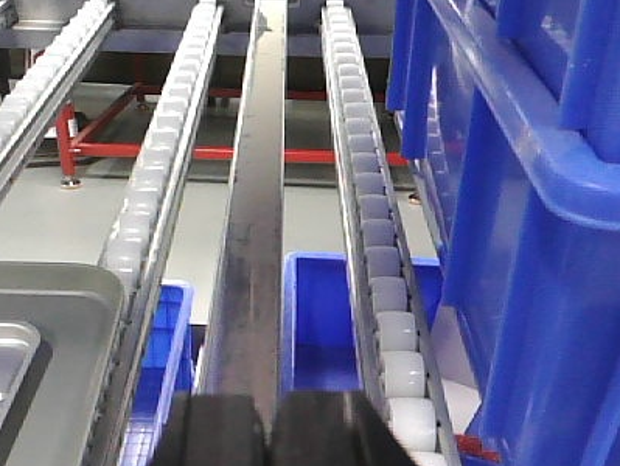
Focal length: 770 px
the blue box at (571,199) camera range (cm):
24.4
sensor-to-point (454,162) distance (cm):
44.7
nearer item, point (557,227) vs point (358,260):
point (557,227)
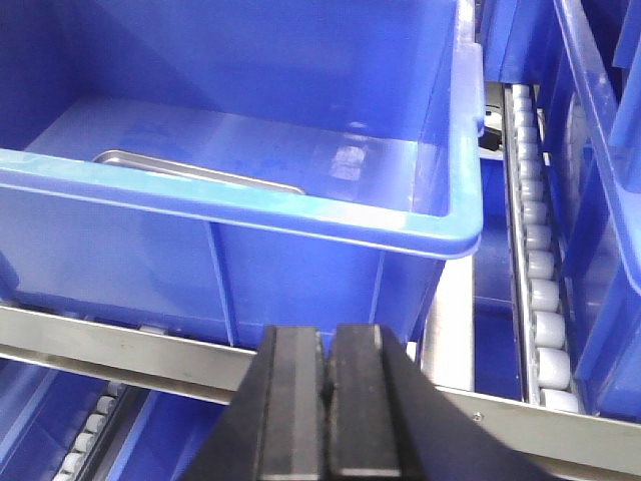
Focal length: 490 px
the blue box at (299,211) camera range (cm):
25.9
sensor-to-point (182,383) distance (cm):
41.2
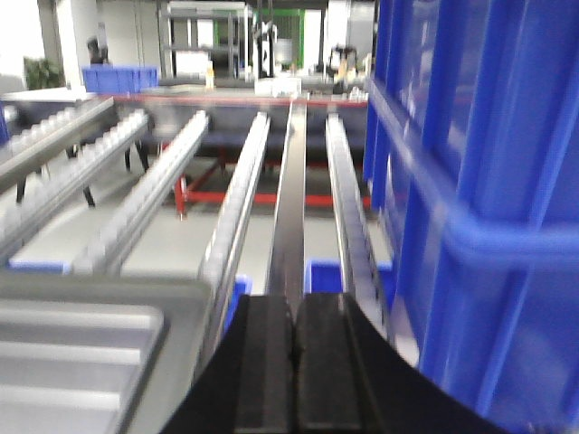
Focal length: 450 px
point (543,262) camera range (cm):
24.1
sensor-to-point (358,249) distance (cm):
54.4
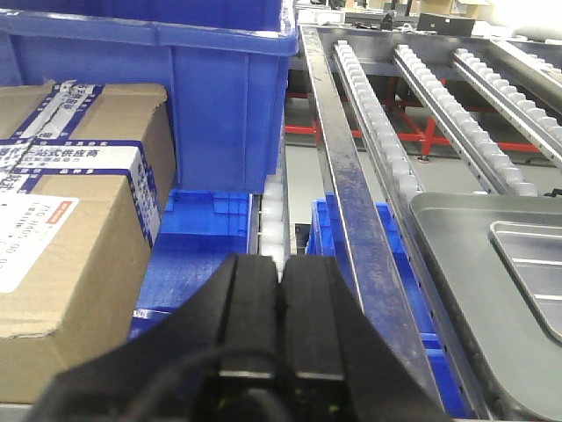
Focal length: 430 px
the silver tray at (536,265) camera range (cm):
38.1
sensor-to-point (474,205) distance (cm):
44.8
